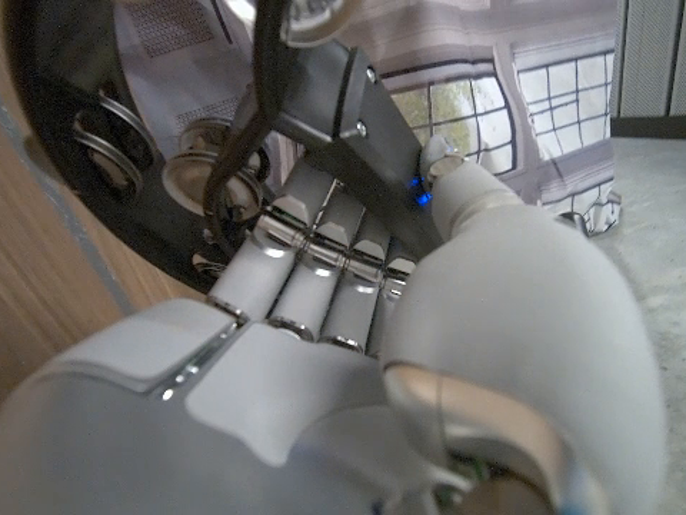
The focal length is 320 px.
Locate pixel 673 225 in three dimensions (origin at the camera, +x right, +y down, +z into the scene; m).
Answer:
(0.724, -0.065, 0.639)

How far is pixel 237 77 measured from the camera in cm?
49.5

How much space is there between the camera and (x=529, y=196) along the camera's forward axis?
1.858ft

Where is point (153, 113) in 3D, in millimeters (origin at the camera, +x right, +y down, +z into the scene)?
(-285, -201, 513)

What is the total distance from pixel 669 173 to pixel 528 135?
0.707 m

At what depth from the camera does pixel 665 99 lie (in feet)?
3.585

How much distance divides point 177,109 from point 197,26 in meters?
0.112

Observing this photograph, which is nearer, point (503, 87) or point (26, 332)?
point (26, 332)

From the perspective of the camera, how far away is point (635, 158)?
1040 mm

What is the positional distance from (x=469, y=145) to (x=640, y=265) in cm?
41.7

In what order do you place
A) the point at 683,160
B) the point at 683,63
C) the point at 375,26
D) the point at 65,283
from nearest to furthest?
the point at 65,283, the point at 375,26, the point at 683,160, the point at 683,63

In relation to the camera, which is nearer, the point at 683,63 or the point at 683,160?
the point at 683,160

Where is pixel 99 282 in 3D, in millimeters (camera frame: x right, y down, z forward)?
(-219, 22, 306)

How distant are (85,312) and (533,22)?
70.5 cm

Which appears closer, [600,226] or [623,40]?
[600,226]

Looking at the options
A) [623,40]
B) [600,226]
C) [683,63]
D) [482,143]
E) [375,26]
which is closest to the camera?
[375,26]

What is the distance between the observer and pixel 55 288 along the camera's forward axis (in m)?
0.258

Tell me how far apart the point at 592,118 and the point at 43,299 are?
2.781 ft

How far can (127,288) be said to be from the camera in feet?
1.120

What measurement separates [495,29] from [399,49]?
0.184 m

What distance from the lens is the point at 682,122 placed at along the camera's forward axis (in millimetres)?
1058

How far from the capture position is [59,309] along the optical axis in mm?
258

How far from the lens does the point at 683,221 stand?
0.641 m
